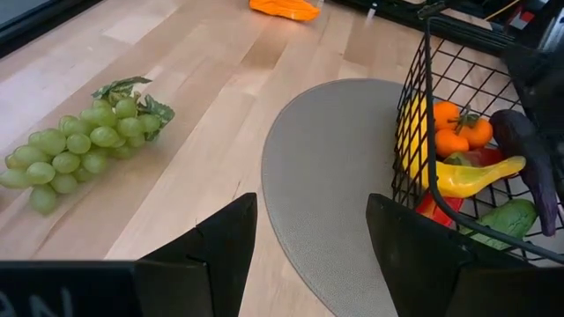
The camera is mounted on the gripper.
### What depth does the camera see the eggplant located at (529,158) at?
About 0.305 metres.

### I need to know: is the banana located at (466,176) over 0.2 metres from the camera? (yes/no)
Yes.

### How far would I have to move to get from the eggplant located at (529,158) to the banana located at (466,176) in a straight line?
About 0.105 metres.

### What's the as-the-crow-flies distance from pixel (313,292) to pixel (504,54)?
About 0.629 metres.

### Need depth of pixel (407,146) from the camera.
About 0.306 metres.

### Tell me the distance from the viewpoint to pixel (147,25).
About 0.424 metres.

### From where this photo was taken, how far away is pixel (504,54)?
About 0.573 metres.

